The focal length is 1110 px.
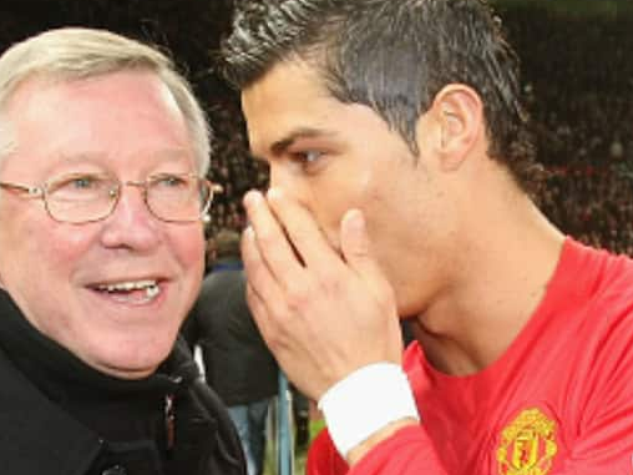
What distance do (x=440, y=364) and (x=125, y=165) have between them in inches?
30.2

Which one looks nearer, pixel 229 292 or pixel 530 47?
pixel 229 292

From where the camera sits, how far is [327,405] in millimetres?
1758

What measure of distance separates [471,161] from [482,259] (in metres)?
0.19

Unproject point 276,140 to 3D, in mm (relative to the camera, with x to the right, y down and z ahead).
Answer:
(-74, -178, 2040)

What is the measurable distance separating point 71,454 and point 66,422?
2.2 inches

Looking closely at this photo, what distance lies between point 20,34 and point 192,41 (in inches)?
213

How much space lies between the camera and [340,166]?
2.02 m

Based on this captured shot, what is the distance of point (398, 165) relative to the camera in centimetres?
204

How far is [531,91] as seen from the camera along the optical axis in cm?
3835

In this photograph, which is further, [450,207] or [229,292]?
[229,292]

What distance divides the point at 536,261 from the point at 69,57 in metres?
0.94

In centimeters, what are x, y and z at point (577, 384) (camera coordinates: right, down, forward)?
(45, 25, 191)

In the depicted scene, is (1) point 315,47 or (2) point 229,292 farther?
(2) point 229,292

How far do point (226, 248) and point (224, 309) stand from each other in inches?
22.8

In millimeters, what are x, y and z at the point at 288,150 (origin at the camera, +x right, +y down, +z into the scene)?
(-52, -159, 2038)

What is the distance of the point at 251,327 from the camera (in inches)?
294

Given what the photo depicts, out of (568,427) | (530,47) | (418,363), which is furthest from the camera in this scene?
(530,47)

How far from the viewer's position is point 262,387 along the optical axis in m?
7.56

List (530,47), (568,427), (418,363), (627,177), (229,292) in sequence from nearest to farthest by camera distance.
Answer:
1. (568,427)
2. (418,363)
3. (229,292)
4. (627,177)
5. (530,47)

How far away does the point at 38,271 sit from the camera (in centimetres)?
191

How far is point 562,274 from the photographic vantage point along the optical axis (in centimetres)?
211

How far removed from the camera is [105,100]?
1.90 m
